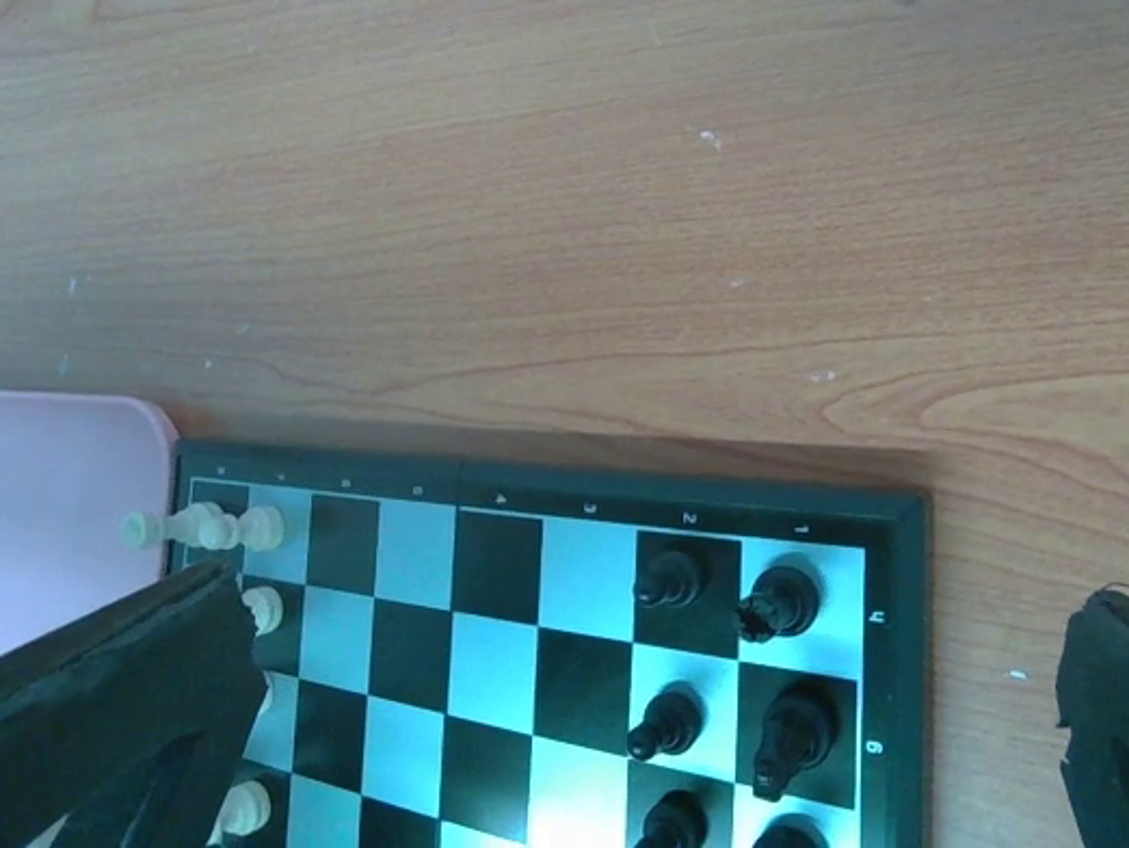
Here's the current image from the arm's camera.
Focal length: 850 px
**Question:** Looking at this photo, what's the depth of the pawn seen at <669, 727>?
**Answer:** 0.224 m.

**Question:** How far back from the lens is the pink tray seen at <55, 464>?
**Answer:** 0.384 m.

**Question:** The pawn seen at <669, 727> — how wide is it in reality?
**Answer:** 0.014 m.

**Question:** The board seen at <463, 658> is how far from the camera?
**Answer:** 0.263 m.

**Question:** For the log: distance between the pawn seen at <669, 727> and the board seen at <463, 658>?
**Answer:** 0.074 m.

